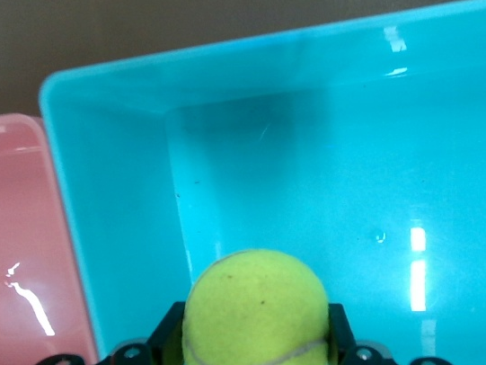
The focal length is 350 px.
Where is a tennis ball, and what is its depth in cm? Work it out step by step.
Location: (256, 320)
Opposite edges: (182, 328), (328, 328)
Apparent size = 328 - 182 = 146 px
Real size ≈ 5.6 cm
Depth = focal length · real size / apparent size = 350 · 5.6 / 146 = 13.4 cm
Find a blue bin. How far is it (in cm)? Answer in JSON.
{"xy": [387, 149], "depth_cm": 24.2}
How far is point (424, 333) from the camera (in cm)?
26.3
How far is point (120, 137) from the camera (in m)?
0.21
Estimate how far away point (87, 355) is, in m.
0.31
